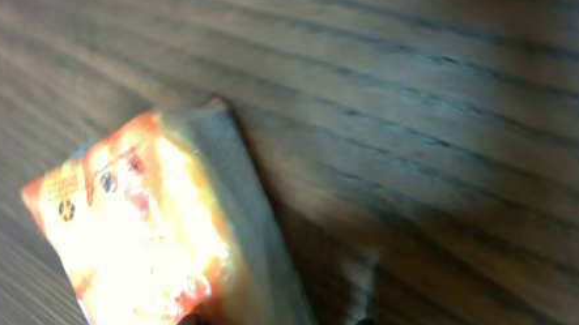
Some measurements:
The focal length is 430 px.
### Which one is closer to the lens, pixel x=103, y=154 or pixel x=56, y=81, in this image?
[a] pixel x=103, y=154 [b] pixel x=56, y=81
a

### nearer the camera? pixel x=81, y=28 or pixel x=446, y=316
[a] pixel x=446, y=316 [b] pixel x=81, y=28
a

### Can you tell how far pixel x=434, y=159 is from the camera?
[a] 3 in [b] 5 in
a

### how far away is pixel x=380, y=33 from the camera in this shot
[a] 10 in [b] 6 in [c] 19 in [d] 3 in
d

